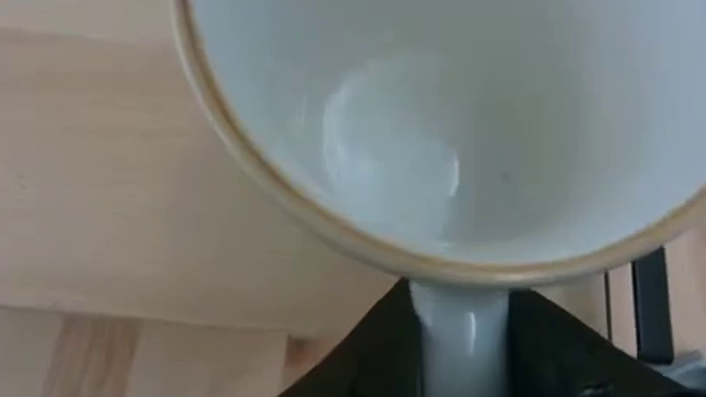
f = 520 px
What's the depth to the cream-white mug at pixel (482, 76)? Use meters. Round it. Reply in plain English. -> The cream-white mug at pixel (482, 76) appears at a camera distance of 0.12 m.
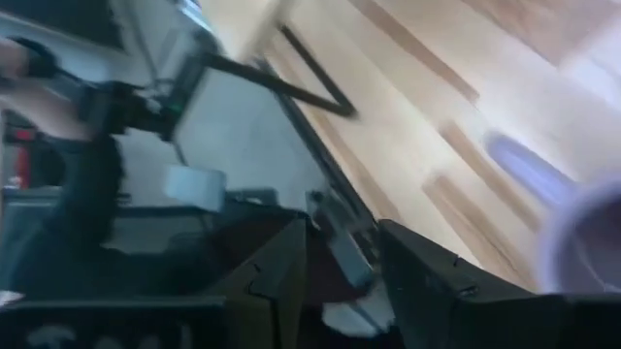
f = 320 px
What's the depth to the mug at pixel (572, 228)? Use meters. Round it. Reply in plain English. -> The mug at pixel (572, 228) appears at a camera distance of 0.13 m.
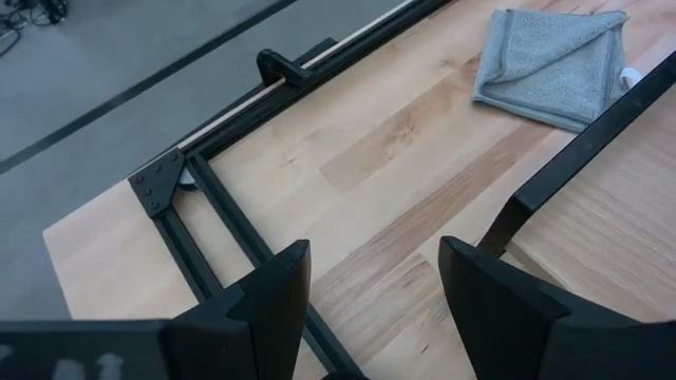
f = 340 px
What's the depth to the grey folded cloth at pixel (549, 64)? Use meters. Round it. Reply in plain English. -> The grey folded cloth at pixel (549, 64) appears at a camera distance of 0.39 m.
